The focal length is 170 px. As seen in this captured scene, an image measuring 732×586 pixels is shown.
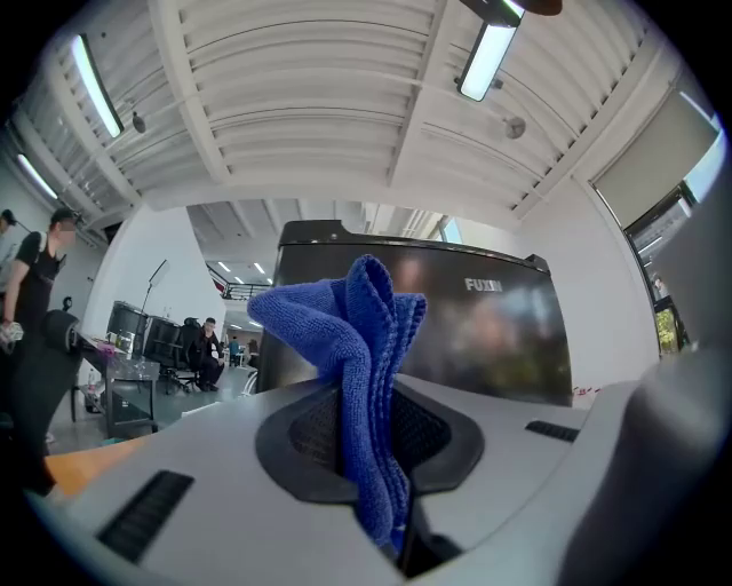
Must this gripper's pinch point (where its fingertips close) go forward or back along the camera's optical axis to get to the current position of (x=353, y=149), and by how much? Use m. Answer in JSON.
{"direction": "forward", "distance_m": 1.344}

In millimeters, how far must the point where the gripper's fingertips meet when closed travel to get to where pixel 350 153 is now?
2002

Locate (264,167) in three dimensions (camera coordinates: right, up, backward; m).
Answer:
(-1.096, 1.332, -1.503)

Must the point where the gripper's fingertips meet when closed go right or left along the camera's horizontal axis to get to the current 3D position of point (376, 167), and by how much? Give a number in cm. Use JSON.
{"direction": "right", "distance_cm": 11.3}

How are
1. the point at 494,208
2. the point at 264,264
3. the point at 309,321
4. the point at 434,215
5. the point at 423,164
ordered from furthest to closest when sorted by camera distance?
the point at 264,264
the point at 434,215
the point at 494,208
the point at 423,164
the point at 309,321

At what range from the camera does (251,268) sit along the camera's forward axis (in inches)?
242.82

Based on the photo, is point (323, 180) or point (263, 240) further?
point (263, 240)

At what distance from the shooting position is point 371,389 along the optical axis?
8.3 centimetres

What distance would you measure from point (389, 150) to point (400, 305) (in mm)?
1973

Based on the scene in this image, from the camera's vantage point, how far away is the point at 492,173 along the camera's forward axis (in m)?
1.55

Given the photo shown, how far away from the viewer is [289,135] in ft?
4.12

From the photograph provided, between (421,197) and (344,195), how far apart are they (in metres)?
0.83

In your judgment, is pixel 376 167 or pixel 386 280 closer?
pixel 386 280

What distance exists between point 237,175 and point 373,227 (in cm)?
510.0

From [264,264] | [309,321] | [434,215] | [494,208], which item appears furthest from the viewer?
[264,264]

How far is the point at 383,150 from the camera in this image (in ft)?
4.80

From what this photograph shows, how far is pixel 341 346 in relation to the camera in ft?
0.28

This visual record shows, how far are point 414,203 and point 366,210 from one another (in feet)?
12.95

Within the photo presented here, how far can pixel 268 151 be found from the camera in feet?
4.49

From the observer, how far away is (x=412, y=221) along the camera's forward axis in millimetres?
5406

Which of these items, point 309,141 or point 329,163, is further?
point 329,163

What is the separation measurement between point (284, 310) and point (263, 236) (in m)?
7.73

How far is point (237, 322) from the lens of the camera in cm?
550.7

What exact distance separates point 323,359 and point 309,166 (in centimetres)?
210.9

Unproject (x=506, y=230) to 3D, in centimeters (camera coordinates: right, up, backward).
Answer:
(208.3, 87.9, -208.9)

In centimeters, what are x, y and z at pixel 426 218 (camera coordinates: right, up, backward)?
(187.2, 222.6, -499.3)

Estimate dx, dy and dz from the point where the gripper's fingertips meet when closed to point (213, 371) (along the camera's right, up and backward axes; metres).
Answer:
(-2.623, -1.352, -2.140)
